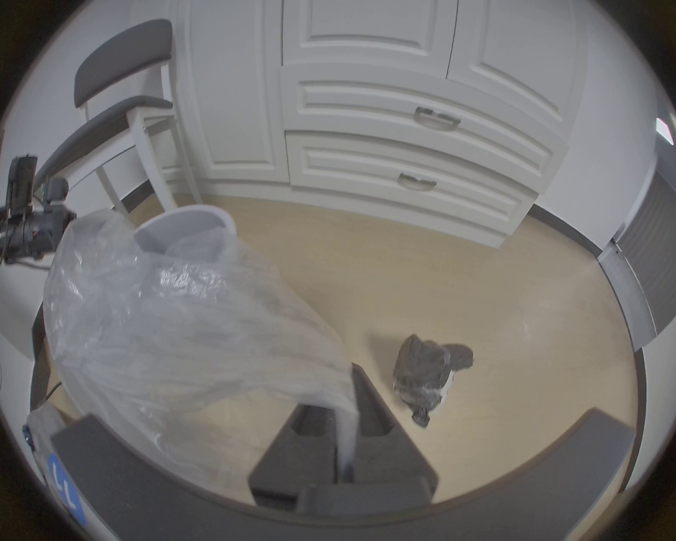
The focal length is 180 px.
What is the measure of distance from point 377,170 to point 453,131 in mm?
229

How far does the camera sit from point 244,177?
589 mm

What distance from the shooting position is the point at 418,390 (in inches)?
7.78

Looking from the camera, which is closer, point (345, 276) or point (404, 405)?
point (404, 405)

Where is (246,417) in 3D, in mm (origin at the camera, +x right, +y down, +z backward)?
(-157, 250, -239)

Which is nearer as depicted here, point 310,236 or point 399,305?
point 399,305

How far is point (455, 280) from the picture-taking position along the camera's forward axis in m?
0.45

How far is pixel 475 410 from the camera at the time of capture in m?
0.25

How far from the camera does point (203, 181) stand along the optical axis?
636mm

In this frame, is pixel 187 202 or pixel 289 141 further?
pixel 187 202

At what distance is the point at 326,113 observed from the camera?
376 millimetres

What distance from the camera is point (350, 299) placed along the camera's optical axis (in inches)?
15.92

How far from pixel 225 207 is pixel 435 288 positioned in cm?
77.9

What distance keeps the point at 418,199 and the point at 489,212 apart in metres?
0.24

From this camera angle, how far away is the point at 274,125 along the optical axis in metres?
0.43

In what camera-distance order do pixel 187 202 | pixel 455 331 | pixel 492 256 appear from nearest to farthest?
pixel 455 331 → pixel 492 256 → pixel 187 202

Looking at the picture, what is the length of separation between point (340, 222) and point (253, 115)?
43.6cm

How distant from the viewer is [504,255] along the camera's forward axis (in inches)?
21.51

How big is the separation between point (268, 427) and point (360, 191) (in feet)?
2.04

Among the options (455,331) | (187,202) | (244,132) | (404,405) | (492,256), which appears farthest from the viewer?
(187,202)

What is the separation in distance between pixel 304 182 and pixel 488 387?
2.435 ft

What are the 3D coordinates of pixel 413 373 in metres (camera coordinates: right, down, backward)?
(0.087, 0.118, -0.185)

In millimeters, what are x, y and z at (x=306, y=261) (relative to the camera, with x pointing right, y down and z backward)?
(-81, -24, -467)
